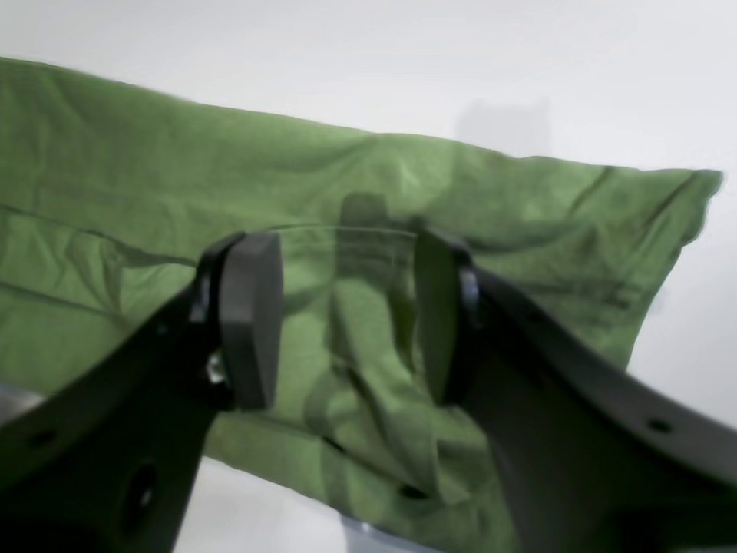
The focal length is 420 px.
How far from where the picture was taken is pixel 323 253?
22.4 cm

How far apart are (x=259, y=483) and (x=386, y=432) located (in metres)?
0.078

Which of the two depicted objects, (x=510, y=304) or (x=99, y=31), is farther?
(x=99, y=31)

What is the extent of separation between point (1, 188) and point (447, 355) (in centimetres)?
26.9

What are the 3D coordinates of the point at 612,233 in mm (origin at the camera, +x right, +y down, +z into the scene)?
(122, -22, 218)

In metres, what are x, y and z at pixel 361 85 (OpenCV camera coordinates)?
(-0.004, -0.103, 0.227)

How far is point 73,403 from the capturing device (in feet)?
0.193

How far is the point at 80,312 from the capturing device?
22.5cm

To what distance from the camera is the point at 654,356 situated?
22.7 cm

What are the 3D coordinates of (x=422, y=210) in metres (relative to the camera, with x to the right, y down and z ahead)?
(0.028, -0.034, 0.220)

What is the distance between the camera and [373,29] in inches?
8.92

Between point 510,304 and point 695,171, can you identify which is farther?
point 695,171

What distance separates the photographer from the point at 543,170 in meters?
0.223

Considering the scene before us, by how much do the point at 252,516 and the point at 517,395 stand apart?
21.0 cm

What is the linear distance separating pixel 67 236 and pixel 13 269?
0.124 ft

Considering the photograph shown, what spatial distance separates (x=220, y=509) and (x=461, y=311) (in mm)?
213

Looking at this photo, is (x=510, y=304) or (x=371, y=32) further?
(x=371, y=32)

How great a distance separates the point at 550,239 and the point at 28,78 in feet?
0.979

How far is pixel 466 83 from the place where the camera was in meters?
0.227

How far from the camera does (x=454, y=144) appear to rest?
0.730ft

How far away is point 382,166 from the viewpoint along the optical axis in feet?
0.724
